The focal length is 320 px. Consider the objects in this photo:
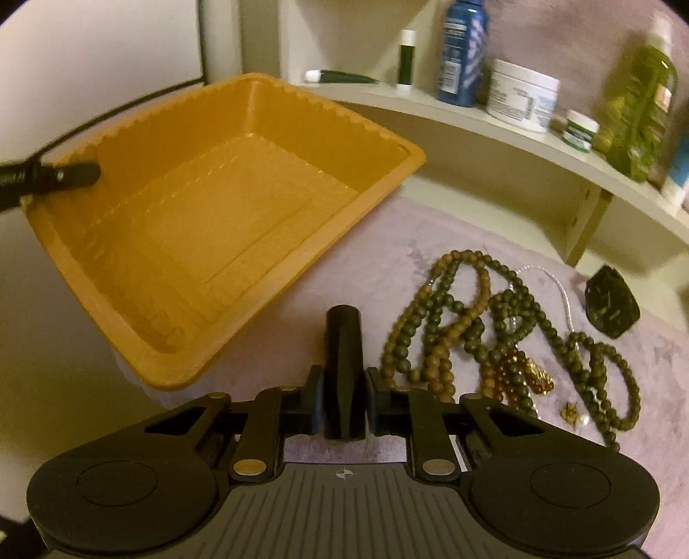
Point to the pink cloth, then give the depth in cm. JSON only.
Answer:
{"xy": [366, 267], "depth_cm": 22.8}

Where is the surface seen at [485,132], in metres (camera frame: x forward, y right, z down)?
(0.222, 0.120, -0.132)

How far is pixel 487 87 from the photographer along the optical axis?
0.235 metres

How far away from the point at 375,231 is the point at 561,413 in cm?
19.2

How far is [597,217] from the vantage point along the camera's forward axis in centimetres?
20.5

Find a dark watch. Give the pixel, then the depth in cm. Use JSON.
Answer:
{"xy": [612, 305], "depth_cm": 17.9}

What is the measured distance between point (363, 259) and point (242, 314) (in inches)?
4.80

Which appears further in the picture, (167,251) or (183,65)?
(183,65)

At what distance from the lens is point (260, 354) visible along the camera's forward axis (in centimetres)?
17.8

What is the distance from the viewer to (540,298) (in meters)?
0.211

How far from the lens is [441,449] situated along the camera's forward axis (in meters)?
0.061

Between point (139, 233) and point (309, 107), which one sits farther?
point (309, 107)

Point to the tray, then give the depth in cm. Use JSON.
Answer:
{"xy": [207, 232], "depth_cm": 23.7}

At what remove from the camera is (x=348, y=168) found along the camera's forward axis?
0.959 ft

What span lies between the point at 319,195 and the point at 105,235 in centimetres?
19.2

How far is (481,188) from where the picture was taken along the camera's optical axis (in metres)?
0.333

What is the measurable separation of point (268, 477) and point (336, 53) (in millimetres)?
422

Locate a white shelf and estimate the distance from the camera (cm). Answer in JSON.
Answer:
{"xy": [495, 125], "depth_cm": 21.4}

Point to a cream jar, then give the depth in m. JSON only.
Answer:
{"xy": [521, 97], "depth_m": 0.199}

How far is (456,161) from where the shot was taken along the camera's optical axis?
33.7 cm

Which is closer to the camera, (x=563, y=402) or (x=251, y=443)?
(x=251, y=443)

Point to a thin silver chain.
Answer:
[561,288]

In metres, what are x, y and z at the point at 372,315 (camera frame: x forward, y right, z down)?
(0.198, 0.020, 0.014)
